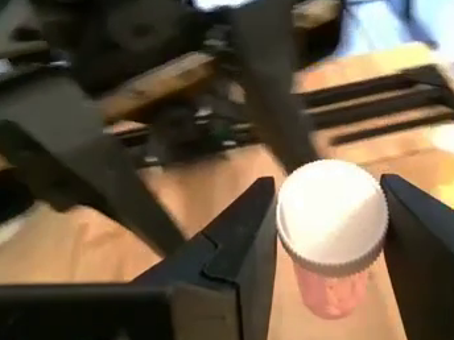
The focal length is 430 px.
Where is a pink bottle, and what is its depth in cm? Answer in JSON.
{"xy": [330, 206], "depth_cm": 9.3}
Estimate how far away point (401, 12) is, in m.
2.71
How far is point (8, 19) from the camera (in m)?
0.96
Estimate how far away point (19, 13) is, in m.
0.97
